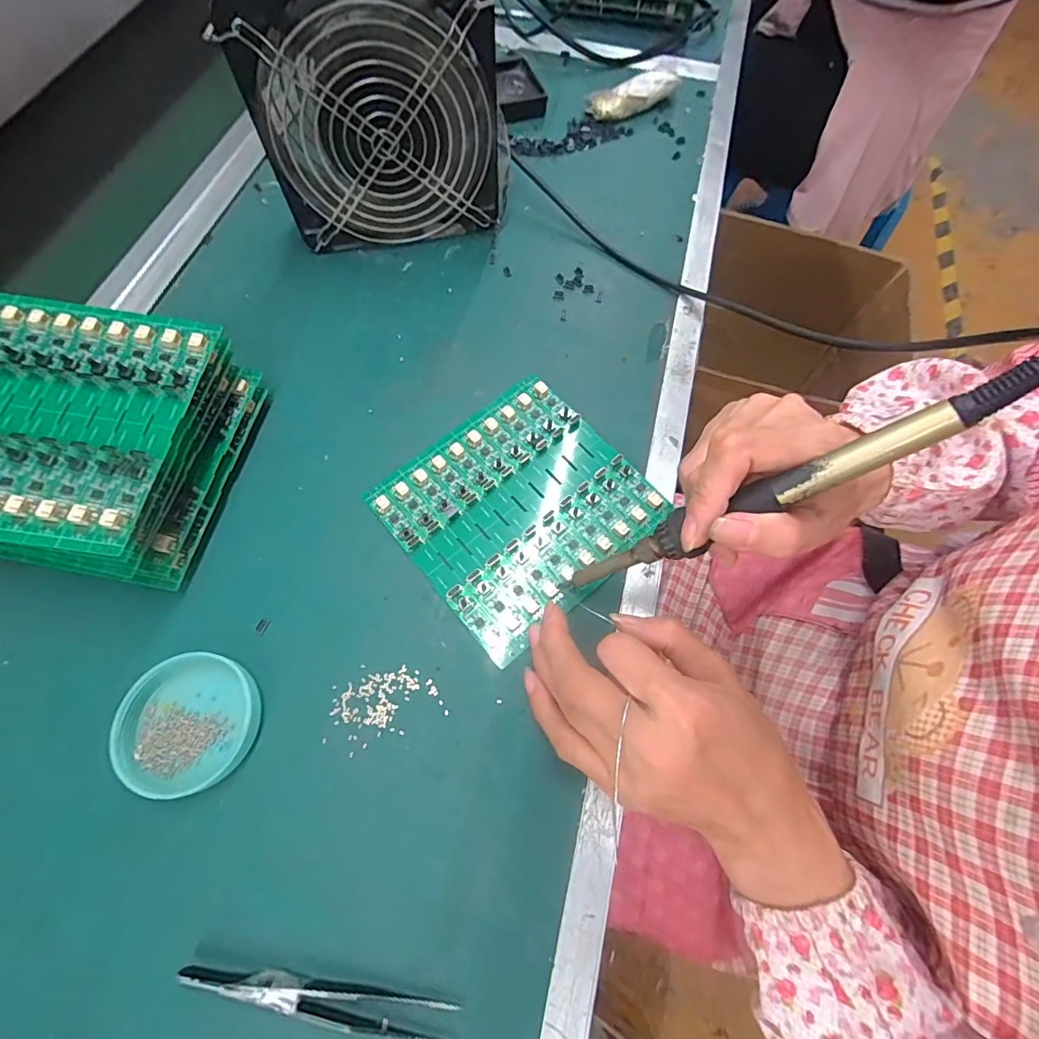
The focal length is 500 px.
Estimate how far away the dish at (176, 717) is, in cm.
24.7
